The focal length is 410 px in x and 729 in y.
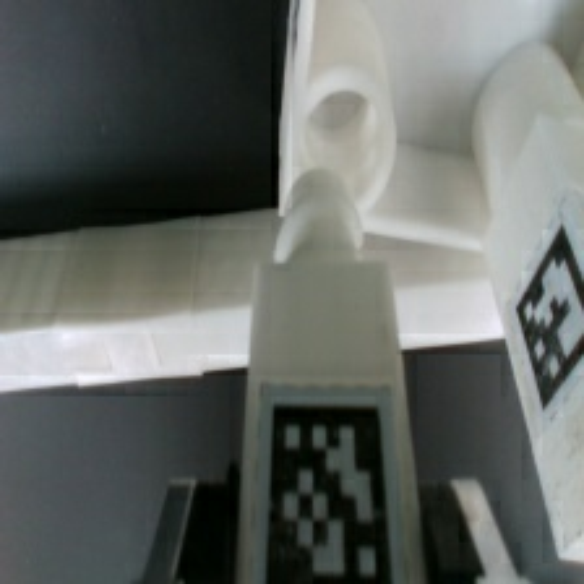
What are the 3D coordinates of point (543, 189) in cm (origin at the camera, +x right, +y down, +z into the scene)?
(7.2, -1.6, 12.1)

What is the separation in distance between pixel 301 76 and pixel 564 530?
97mm

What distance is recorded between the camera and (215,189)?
0.540 ft

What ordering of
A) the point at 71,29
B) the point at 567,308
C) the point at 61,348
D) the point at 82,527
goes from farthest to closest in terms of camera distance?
the point at 82,527 > the point at 61,348 > the point at 71,29 > the point at 567,308

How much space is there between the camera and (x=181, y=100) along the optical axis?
0.485 ft

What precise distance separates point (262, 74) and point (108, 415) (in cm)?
15.0

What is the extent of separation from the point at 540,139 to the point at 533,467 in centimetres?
18.4

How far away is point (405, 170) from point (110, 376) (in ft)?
0.399

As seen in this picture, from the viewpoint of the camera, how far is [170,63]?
0.465ft

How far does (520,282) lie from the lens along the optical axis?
0.128 metres

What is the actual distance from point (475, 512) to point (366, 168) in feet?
0.236

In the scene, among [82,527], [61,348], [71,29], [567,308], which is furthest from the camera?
[82,527]

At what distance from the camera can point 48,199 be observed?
16.5cm

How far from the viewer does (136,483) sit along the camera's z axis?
0.855 feet

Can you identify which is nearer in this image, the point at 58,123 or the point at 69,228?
the point at 58,123

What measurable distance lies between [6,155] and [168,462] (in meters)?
0.134

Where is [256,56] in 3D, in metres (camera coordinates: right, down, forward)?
(-0.014, -0.045, 0.141)

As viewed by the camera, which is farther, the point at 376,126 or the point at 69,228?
the point at 69,228

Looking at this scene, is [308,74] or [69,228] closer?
[308,74]

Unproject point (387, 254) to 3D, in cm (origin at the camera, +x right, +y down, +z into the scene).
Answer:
(3.3, -0.7, 15.1)

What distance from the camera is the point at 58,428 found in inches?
9.21

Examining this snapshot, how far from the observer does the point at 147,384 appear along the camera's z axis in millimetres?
220

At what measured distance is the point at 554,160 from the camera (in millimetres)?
119
